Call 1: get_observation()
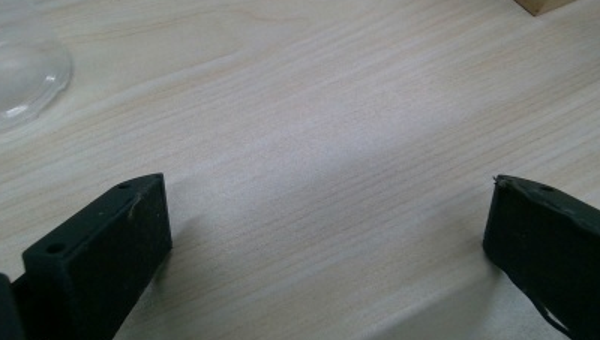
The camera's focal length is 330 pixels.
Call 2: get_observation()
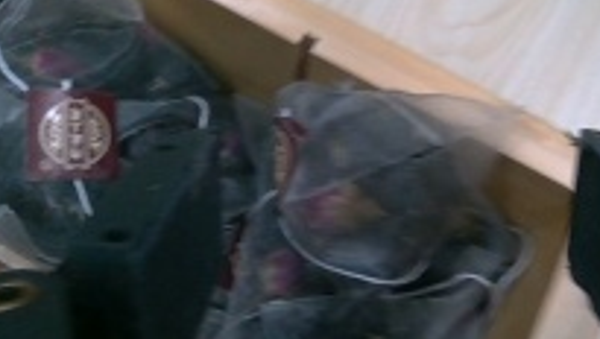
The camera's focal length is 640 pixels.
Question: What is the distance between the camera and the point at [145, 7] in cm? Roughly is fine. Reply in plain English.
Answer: About 16 cm from the camera.

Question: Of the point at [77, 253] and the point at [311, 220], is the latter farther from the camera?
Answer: Yes

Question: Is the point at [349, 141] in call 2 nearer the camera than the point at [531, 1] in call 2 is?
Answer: Yes

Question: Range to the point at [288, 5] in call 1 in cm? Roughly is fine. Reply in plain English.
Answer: The camera is 14 cm from the point at [288, 5] in call 1.

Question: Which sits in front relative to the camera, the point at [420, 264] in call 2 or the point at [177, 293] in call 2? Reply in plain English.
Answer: The point at [177, 293] in call 2, by the look of it.

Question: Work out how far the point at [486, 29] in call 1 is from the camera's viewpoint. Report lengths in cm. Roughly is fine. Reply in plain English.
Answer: I'd estimate 14 cm.

